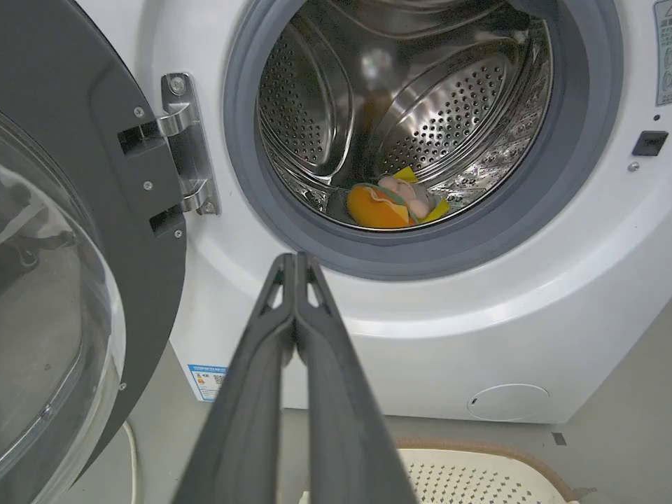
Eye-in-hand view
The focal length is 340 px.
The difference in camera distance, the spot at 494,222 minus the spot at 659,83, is 11 cm.
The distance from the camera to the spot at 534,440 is 58 cm.
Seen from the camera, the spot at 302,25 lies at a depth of 57 cm.
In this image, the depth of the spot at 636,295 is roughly 39 cm.
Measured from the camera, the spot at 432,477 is 46 cm away.
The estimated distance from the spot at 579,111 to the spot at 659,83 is 6 cm.
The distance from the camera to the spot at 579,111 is 30 cm.
